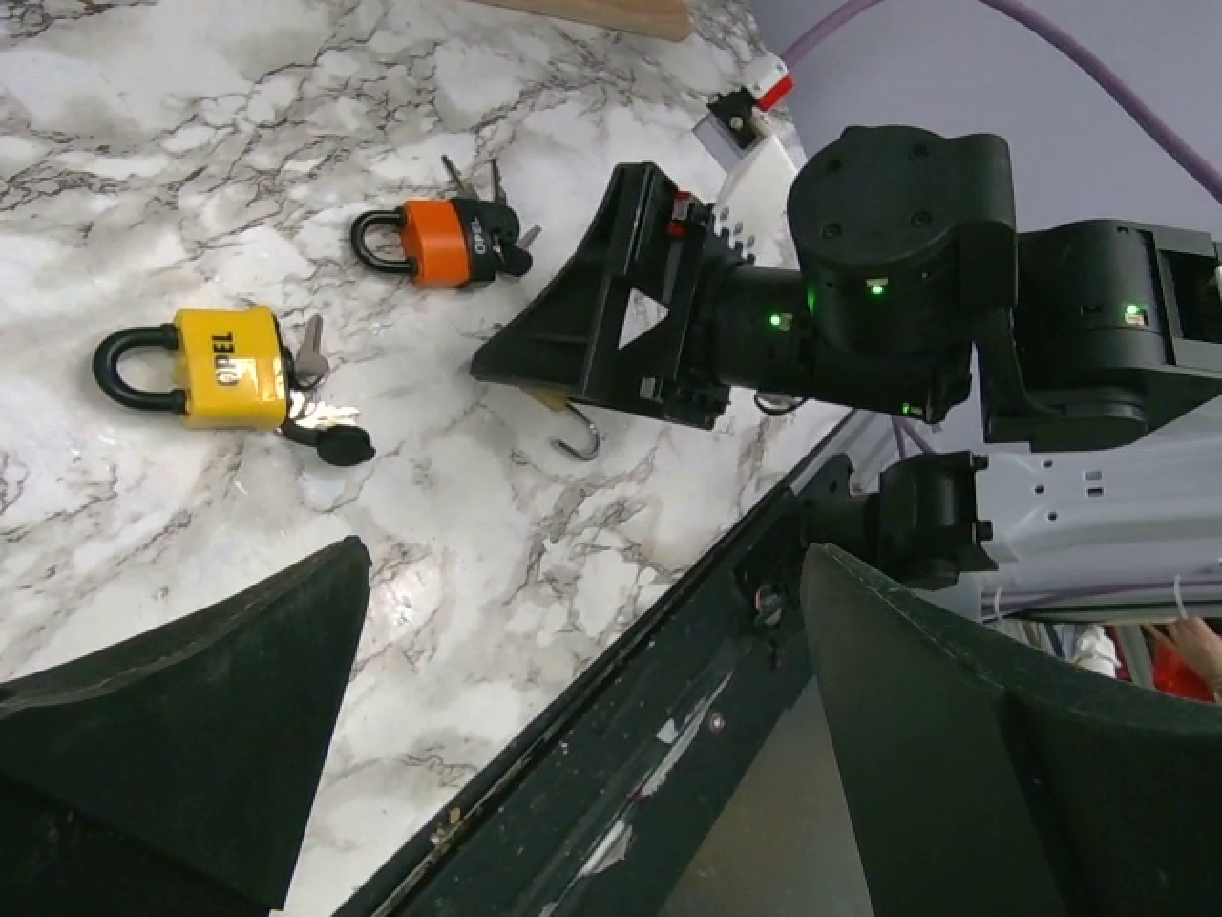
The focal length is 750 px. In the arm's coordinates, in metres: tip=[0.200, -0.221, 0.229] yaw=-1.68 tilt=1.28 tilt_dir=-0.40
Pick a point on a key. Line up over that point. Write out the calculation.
Key: at (312, 367)
Where the gripper would land: (229, 626)
Error right in the picture ≈ 0.017 m
Error up in the picture ≈ 0.115 m
Picture right, in the arm's axes = (cos(yaw), sin(yaw)) = (cos(-1.68), sin(-1.68)) = (-0.109, -0.994)
Picture up, in the arm's axes = (-sin(yaw), cos(yaw)) = (0.994, -0.109)
Move = error right × picture right + error up × picture up = 0.017 × (-0.109, -0.994) + 0.115 × (0.994, -0.109) = (0.112, -0.029) m
Goal = tip + move = (0.200, -0.221) + (0.112, -0.029) = (0.312, -0.250) m
Length of the move = √(0.112² + (-0.029)²) = 0.116 m
Lined up to begin with (within 0.02 m)? 0.116 ≥ 0.02, so no
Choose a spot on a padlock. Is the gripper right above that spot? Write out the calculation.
Padlock: at (231, 358)
Where the gripper would land: (229, 626)
Error right in the picture ≈ -0.023 m
Error up in the picture ≈ 0.099 m
Picture right, in the arm's axes = (cos(yaw), sin(yaw)) = (cos(-1.68), sin(-1.68)) = (-0.109, -0.994)
Picture up, in the arm's axes = (-sin(yaw), cos(yaw)) = (0.994, -0.109)
Move = error right × picture right + error up × picture up = -0.023 × (-0.109, -0.994) + 0.099 × (0.994, -0.109) = (0.101, 0.012) m
Goal = tip + move = (0.200, -0.221) + (0.101, 0.012) = (0.301, -0.209) m
Length of the move = √(0.101² + 0.012²) = 0.102 m
Lined up (within 0.02 m)? 0.102 ≥ 0.02, so no
